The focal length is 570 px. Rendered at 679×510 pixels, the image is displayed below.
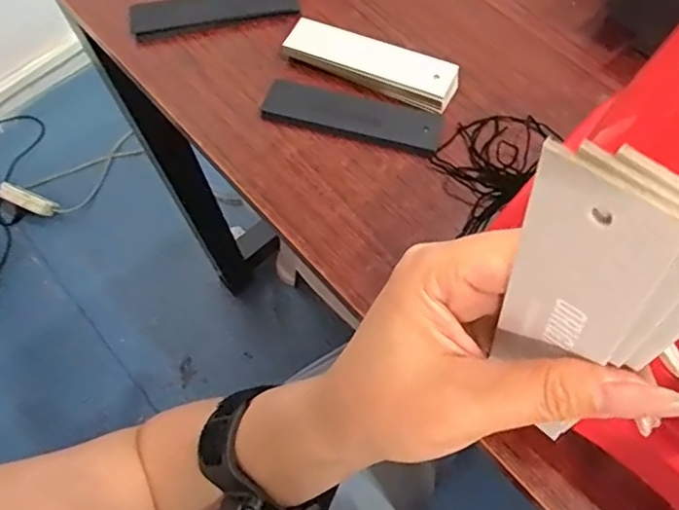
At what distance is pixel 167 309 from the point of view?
44.61 inches

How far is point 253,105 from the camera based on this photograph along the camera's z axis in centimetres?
41.5

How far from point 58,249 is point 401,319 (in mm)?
1210

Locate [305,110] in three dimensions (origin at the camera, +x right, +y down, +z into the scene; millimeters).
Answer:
(-24, -103, 408)

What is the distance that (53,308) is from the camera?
117.2 cm

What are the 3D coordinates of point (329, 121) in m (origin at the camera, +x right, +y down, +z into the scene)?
(-0.007, -0.095, 0.405)

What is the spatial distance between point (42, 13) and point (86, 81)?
8.63 inches

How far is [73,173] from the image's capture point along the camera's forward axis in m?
1.282

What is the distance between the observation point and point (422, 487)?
516 millimetres

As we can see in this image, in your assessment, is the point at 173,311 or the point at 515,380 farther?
the point at 173,311

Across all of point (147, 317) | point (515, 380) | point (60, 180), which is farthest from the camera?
point (60, 180)

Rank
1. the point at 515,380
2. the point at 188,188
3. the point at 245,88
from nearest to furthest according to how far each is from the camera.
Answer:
the point at 515,380 → the point at 245,88 → the point at 188,188

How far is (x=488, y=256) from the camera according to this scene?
16.0cm

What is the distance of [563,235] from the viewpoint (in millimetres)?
127

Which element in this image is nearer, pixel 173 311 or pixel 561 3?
pixel 561 3

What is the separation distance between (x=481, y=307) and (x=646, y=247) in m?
0.065

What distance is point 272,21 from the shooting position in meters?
0.451

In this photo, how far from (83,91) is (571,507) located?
1.399m

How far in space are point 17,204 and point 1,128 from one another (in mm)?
237

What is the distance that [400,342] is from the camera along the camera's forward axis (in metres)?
0.175

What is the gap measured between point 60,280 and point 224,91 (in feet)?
3.120

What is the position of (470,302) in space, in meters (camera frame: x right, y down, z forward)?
(0.039, 0.014, 0.169)

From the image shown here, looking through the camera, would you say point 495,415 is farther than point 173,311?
No
